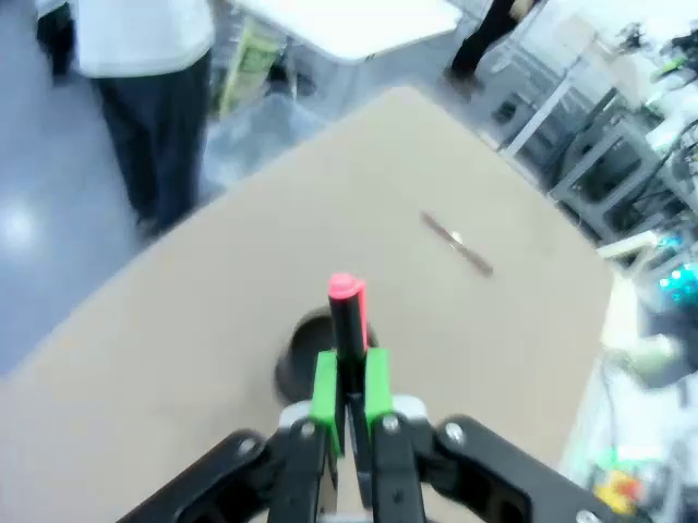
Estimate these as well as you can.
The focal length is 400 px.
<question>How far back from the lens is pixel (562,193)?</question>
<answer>2150 millimetres</answer>
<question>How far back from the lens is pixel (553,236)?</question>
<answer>685 millimetres</answer>
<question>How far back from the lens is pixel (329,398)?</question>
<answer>129 millimetres</answer>
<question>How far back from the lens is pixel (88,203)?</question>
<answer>1373 millimetres</answer>
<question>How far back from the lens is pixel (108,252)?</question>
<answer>1319 millimetres</answer>
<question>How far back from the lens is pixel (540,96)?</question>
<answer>3065 millimetres</answer>
